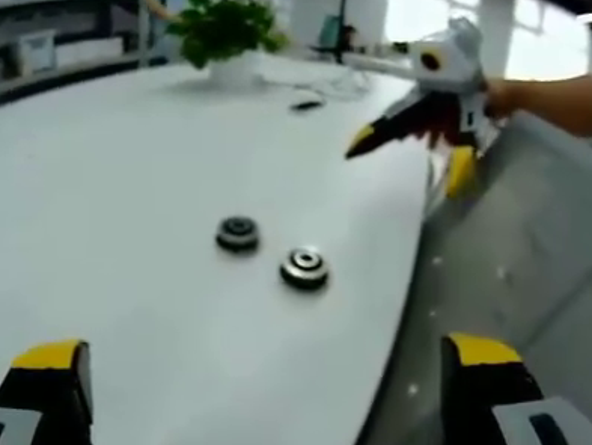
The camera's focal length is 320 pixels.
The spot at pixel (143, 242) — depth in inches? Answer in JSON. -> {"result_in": 11.3}
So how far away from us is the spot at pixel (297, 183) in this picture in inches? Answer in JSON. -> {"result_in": 16.9}
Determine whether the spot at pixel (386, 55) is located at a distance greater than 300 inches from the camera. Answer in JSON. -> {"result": false}
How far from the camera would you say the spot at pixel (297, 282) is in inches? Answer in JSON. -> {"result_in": 10.4}
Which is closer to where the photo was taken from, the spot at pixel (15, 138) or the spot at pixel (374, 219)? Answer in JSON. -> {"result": "spot at pixel (374, 219)"}
